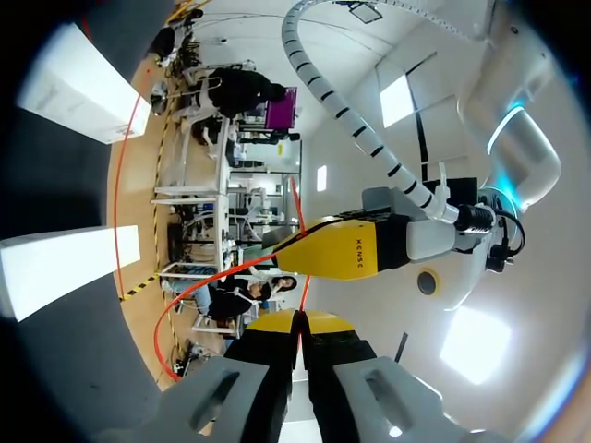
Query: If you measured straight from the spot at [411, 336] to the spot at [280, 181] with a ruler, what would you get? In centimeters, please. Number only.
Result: 533.2
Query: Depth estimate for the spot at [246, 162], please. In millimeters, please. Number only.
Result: 4863
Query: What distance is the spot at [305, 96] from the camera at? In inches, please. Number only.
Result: 129.6
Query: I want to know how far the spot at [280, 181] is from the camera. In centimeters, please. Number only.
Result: 591.0
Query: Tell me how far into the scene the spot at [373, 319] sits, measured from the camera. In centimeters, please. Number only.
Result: 241.0
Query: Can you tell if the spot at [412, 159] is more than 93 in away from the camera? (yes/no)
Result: No
